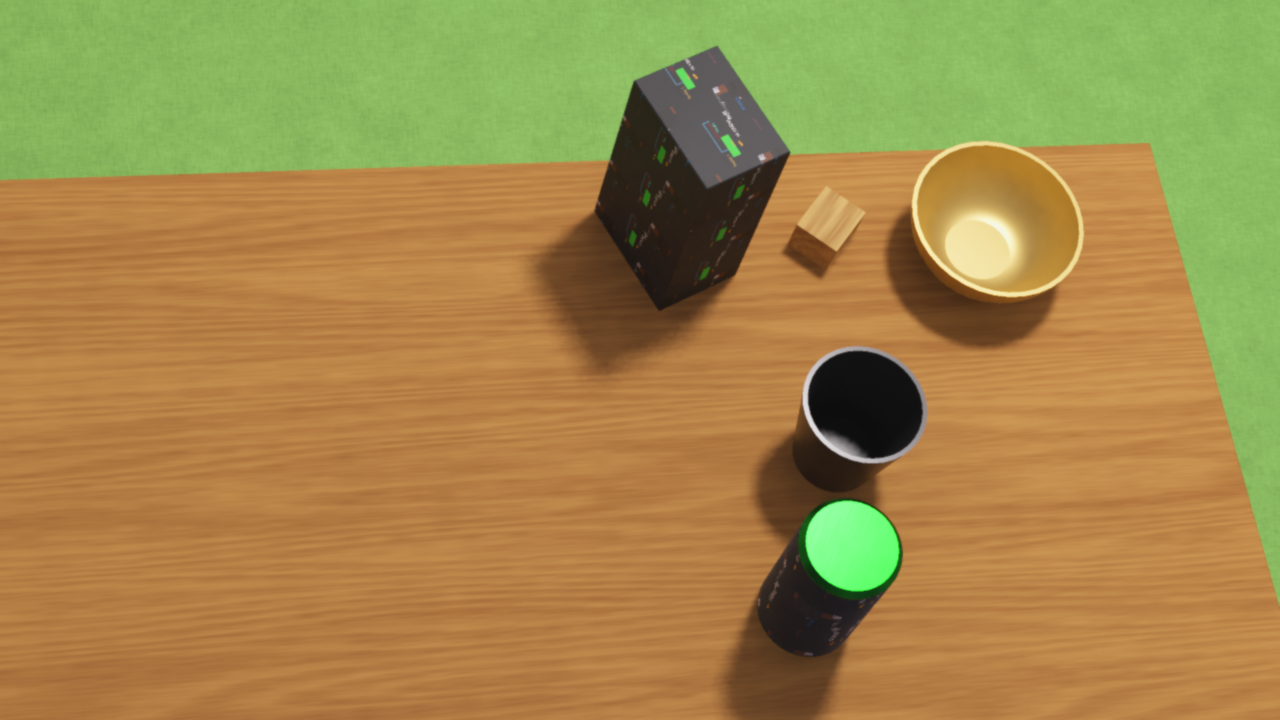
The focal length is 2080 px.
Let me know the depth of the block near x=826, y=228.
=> 1.48m
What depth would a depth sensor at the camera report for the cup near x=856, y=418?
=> 1.43m
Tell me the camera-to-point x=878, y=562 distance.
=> 1.27m
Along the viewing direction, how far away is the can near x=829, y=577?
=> 1.26m
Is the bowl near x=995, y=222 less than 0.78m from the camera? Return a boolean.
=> False
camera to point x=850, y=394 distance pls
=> 1.42m
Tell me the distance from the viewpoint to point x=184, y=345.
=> 1.38m
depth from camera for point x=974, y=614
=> 1.40m
